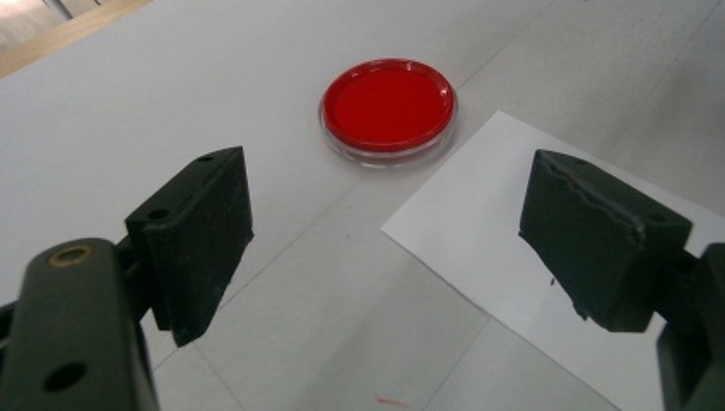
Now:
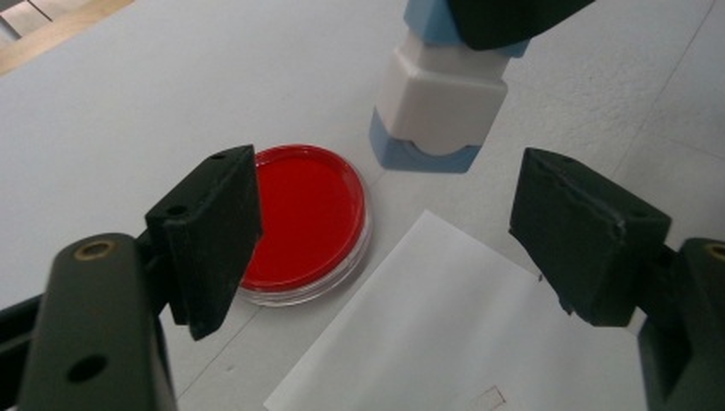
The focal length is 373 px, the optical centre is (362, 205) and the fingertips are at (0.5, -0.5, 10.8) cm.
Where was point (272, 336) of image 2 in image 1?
[379, 188]
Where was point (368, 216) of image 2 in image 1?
[456, 111]
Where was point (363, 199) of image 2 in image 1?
[452, 99]
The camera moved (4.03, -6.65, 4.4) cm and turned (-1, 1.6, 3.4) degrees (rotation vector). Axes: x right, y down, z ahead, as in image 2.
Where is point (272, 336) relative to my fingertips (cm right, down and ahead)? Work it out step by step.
Match in image 1: (379, 188)
Lens distortion: small
Without the rotation = (379, 188) rotated by (1, -1.6, -3.4) degrees = (367, 181)
Parallax in y = 181 − 336 = -155 px
Pixels from centre = 181 − 205 = -24 px
Depth = (focal length × move down − pixels from centre × move ahead) / parallax = (373 × (-6.65) − (-24) × 4.4) / (-155) = (-2480.45 − (-105.6)) / (-155) = -2374.85 / (-155) = 15.3 cm
Right of the camera = (x − centre x) × depth / focal length = (272 − 362) × 15.3 / 373 = -3.7 cm
Down from the camera = (y − centre y) × depth / focal length = (336 − 205) × 15.3 / 373 = 5.4 cm
From the fingertips = (right, down, depth) − fingertips = (-3.7, 5.4, 15.3) − (0.5, -0.5, 10.8) = (-4.2, 5.9, 4.5) cm
Between the fingers? no
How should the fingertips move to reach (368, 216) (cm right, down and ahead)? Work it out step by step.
Match in image 1: (456, 111)
Lens distortion: small
Without the rotation = (456, 111) rotated by (1, -1.6, -3.4) degrees = (440, 100)
Parallax in y = 100 − 216 = -116 px
Pixels from centre = 100 − 205 = -105 px
Depth = (focal length × move down − pixels from centre × move ahead) / parallax = (373 × (-6.65) − (-105) × 4.4) / (-116) = (-2480.45 − (-462)) / (-116) = -2018.45 / (-116) = 17.4 cm
Right of the camera = (x − centre x) × depth / focal length = (368 − 362) × 17.4 / 373 = 0.3 cm
Down from the camera = (y − centre y) × depth / focal length = (216 − 205) × 17.4 / 373 = 0.5 cm
From the fingertips = (right, down, depth) − fingertips = (0.3, 0.5, 17.4) − (0.5, -0.5, 10.8) = (-0.2, 1.0, 6.6) cm
Between the fingers? no
